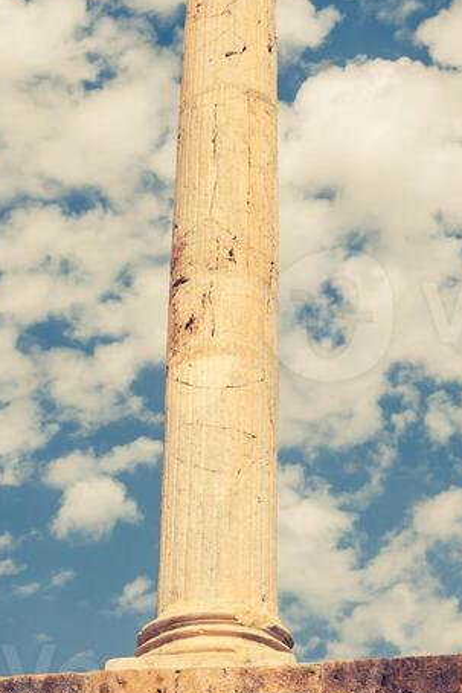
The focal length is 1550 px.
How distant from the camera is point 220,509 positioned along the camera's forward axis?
16.9 meters

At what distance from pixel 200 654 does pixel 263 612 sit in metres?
1.01

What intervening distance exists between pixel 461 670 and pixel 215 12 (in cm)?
946

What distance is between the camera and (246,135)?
1931 centimetres

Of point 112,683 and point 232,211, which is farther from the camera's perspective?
point 232,211

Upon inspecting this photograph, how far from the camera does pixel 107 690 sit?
15.5m

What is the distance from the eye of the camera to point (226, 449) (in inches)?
677

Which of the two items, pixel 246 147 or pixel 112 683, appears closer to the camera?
pixel 112 683

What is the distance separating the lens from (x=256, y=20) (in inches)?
796

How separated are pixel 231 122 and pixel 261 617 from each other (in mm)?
6328

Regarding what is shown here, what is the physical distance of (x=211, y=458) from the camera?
56.3 feet

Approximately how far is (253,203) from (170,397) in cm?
273

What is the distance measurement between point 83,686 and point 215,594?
178cm

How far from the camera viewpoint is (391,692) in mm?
15007

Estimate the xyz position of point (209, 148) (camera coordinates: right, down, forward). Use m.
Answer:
(-0.27, -2.45, 19.19)

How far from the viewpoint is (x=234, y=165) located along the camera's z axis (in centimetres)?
1904

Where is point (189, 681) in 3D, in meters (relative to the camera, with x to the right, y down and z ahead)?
(-0.41, 3.33, 15.41)

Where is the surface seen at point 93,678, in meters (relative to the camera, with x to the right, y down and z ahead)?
(-1.39, 3.35, 15.62)

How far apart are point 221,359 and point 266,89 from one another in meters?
4.12

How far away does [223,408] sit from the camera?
17.4m
